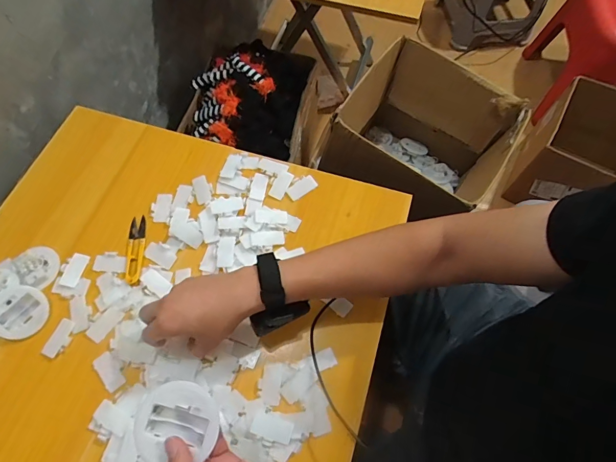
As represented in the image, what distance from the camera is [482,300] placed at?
1.802 feet

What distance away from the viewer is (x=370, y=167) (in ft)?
2.026

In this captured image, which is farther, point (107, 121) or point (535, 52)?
point (535, 52)

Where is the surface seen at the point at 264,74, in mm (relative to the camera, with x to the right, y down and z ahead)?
(-103, -368, 886)

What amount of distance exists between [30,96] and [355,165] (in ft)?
1.817

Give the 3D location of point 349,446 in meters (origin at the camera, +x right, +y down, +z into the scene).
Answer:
(0.048, 0.252, 0.441)

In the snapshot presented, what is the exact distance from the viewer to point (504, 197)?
1149 mm

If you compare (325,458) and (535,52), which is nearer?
(325,458)

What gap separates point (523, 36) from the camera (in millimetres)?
1355

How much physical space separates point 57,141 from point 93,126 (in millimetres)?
61

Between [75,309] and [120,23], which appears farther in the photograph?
[120,23]

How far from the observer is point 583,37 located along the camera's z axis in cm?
130.5

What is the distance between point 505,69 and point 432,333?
1.288 meters

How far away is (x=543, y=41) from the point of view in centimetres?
129.9

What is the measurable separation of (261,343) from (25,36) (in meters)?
0.605

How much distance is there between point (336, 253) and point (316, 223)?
14.5cm

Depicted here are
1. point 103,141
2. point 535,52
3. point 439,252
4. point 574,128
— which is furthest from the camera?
point 535,52

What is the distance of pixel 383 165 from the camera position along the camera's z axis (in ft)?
2.016

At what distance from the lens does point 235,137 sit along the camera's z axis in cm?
84.8

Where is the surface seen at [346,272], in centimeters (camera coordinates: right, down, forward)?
(4.3, 4.6, 41.9)

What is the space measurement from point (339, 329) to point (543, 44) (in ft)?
4.477

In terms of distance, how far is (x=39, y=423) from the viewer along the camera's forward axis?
0.453 m

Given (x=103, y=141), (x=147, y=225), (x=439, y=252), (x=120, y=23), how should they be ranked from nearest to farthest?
(x=439, y=252), (x=147, y=225), (x=103, y=141), (x=120, y=23)
